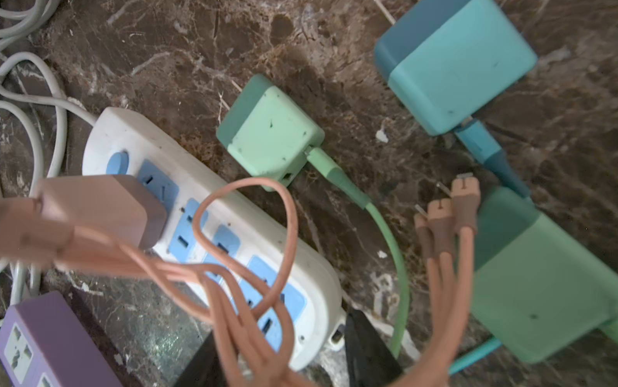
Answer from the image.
For this image, determine the depth of the spot at 135,233. (in centimeters) Number only.
12.7
What's the distance from my viewpoint to the spot at 500,66? (in centimeters) Number only.
9.7
depth of the spot at 382,273
(in centimeters) Number only.
13.9
Could you tell me how far apart the spot at 530,333 and the spot at 500,66 really are? (in centimeters) Number only.
8.8
